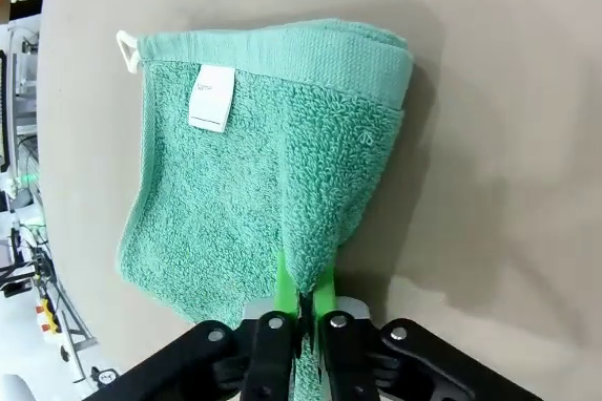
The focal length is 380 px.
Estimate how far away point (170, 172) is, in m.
0.198
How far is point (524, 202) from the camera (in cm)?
11.3
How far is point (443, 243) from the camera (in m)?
0.134
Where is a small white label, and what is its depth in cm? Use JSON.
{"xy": [213, 100], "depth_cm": 16.6}
